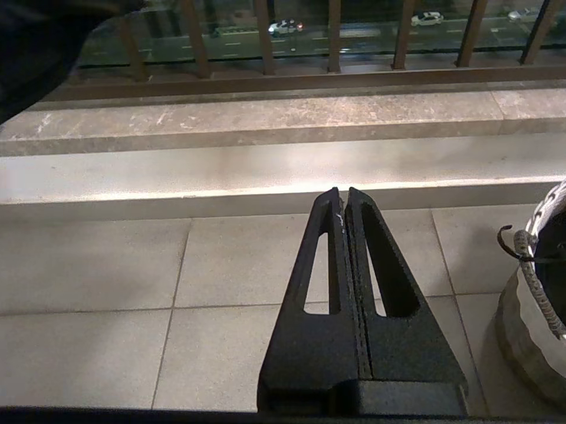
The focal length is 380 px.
**Between point (45, 153) and point (180, 293), what's the distance, in m? Round it.**
Roughly 0.38 meters in a straight line.

**If I'm looking through this camera, how far away is point (349, 72), in m? Round it.**
Maybe 0.74 meters.

**Which of these is closer to the viewer: point (19, 228) or point (130, 301)?**
Closer: point (130, 301)

**Give the depth of point (263, 301) relative to the camera. Measure in m. Round it.**
0.80 meters, roughly.

**How far off is point (111, 271) from point (263, 301), in m? Round it.**
Approximately 0.36 meters.

**Would you say point (45, 153) sits under 0.3 meters away from the camera?**
no

**please estimate depth for point (111, 271)
Measure in m. Round it.**
Roughly 0.88 meters.

